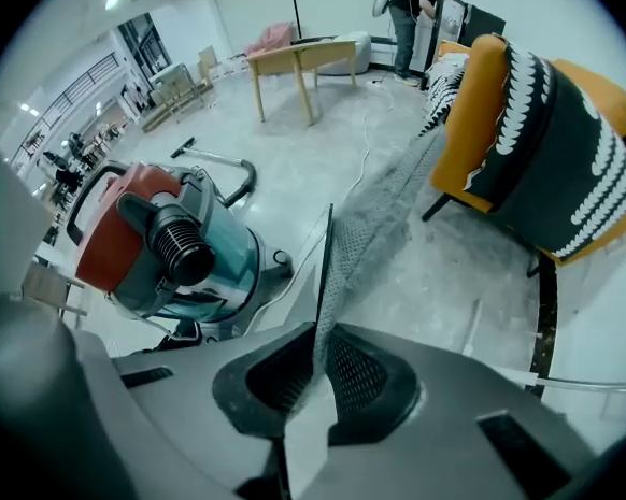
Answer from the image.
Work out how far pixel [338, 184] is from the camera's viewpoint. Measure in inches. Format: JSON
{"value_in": 25}
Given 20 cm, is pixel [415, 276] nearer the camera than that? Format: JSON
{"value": false}
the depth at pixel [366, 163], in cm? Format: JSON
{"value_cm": 66}
